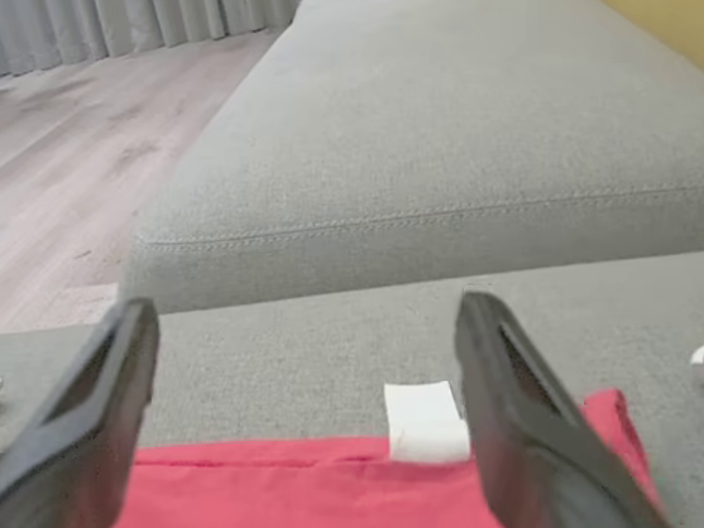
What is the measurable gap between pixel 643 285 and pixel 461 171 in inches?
9.58

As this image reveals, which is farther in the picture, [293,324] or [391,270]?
[391,270]

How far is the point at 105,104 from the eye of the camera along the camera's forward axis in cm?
264.0

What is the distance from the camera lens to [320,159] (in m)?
0.626

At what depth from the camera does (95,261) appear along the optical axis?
1.398m

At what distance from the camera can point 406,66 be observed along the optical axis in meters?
0.813

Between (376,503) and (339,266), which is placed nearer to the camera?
(376,503)

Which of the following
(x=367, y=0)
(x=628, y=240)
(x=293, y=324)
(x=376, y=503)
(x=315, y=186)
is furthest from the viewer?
(x=367, y=0)

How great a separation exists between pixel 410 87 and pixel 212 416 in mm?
507

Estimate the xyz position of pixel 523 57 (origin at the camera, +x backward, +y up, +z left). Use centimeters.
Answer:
(-77.6, 21.4, -17.5)

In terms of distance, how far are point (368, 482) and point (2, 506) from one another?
17.5 cm

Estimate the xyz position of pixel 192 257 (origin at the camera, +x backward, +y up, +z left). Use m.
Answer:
(-0.581, 0.005, 0.127)

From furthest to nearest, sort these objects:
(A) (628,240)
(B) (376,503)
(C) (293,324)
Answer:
1. (A) (628,240)
2. (C) (293,324)
3. (B) (376,503)

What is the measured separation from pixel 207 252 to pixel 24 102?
2.765 m

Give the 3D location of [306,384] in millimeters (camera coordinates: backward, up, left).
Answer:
(-303, -50, 19)

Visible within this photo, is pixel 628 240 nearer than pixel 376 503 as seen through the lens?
No

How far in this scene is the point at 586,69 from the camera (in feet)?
2.343

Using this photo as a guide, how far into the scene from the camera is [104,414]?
8.3 cm

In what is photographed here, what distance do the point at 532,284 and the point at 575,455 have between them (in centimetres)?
30.7

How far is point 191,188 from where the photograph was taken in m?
0.635

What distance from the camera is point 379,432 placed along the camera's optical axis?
10.50 inches

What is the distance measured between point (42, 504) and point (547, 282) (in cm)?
32.8

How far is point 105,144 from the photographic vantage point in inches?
84.13
